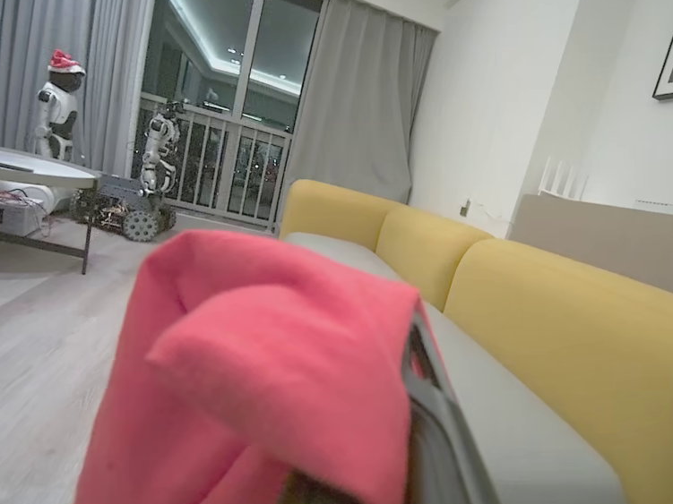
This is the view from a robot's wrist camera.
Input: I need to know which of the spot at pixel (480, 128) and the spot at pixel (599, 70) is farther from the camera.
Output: spot at pixel (480, 128)
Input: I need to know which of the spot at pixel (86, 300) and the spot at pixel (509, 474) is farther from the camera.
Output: spot at pixel (86, 300)
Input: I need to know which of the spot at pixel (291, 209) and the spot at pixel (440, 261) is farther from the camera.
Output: spot at pixel (291, 209)
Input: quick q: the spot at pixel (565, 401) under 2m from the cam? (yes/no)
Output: yes
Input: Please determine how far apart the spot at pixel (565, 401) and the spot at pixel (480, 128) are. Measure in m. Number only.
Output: 1.90
